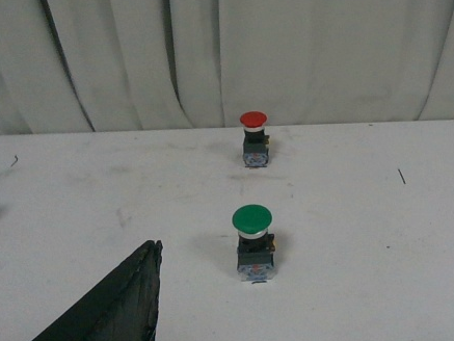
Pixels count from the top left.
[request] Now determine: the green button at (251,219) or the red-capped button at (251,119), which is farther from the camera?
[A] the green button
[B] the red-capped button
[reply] [B]
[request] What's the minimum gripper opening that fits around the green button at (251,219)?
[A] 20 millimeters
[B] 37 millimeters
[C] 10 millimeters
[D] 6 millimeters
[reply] [B]
